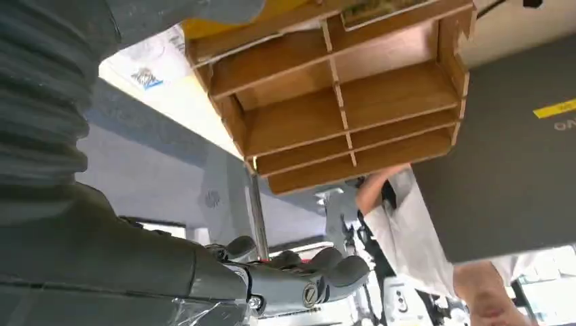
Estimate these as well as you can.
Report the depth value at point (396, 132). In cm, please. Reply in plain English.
I'd estimate 26.8cm.
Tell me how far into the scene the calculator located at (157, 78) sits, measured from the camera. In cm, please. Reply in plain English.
This photo doesn't show any calculator.
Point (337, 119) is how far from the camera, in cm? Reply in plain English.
26.8cm.
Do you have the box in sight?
Yes.
